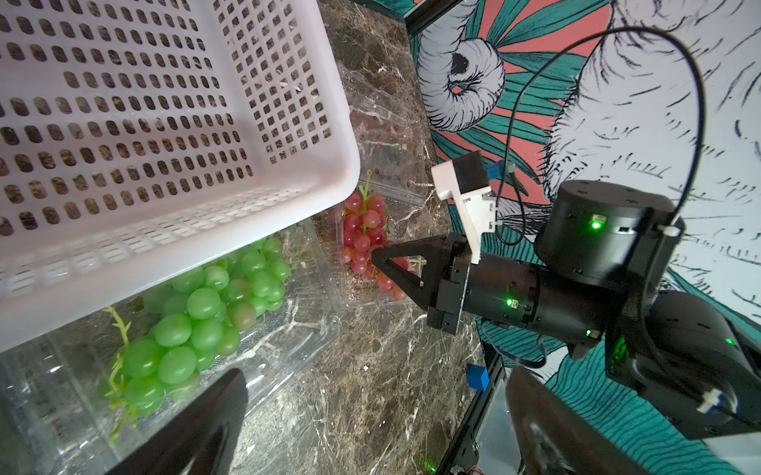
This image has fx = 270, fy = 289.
* **the container at pixel <56, 416> left/right from fingers:** 0.198 metres to the left
* **the white basket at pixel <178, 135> left/right from fingers:** 0.164 metres to the left
* **jaw tips to the white basket forward along the gripper's axis:** 0.171 metres
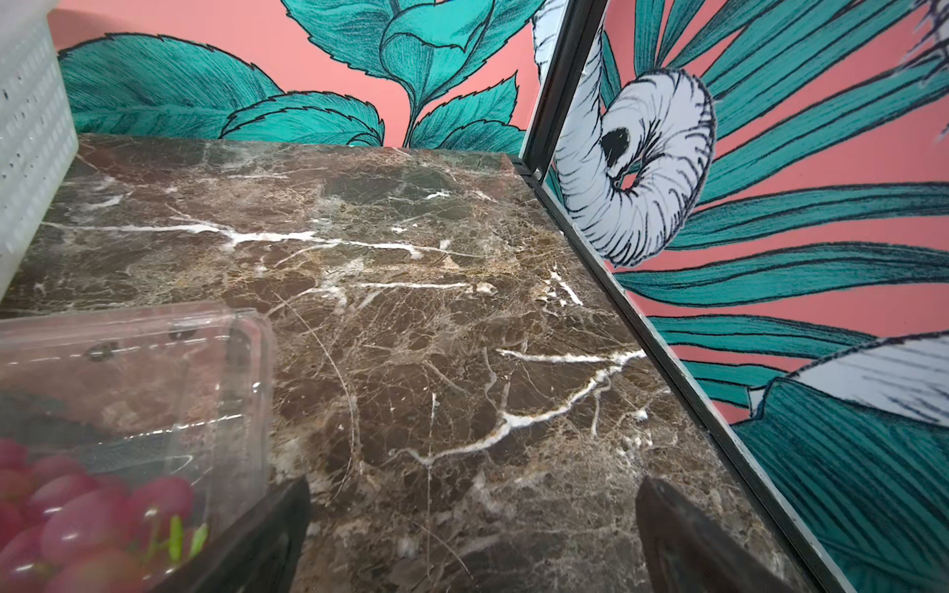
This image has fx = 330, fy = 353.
* **the red-grape container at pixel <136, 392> left/right from fingers:** 0.170 metres to the left
* **jaw tips to the red-grape container forward along the gripper's axis:** 0.068 metres
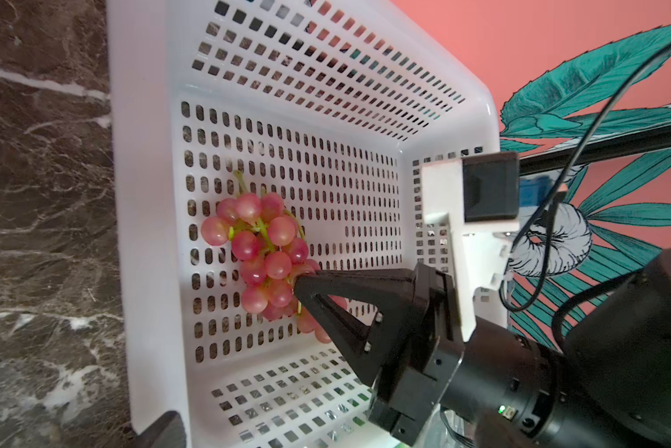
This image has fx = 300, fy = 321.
* **the white basket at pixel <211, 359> left/right from fingers:** 0.083 metres to the left
* **jaw tips to the white basket forward along the gripper's axis:** 0.099 metres
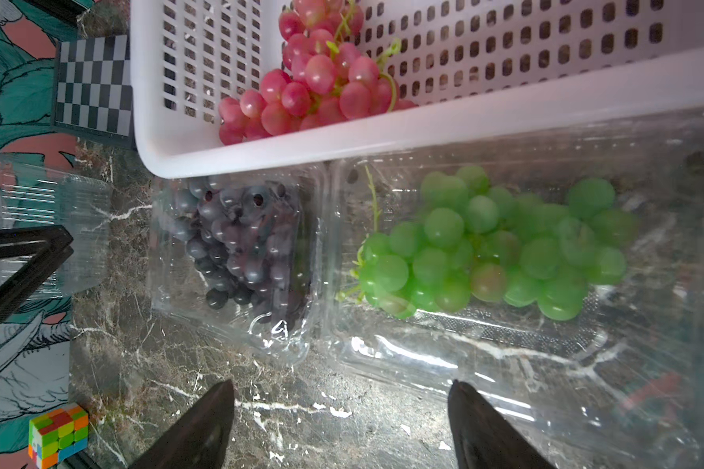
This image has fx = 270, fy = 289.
* **the white basket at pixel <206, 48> left/right from fingers:** 0.110 metres to the left
* **jaw tips to the white basket forward along the gripper's axis:** 0.197 metres
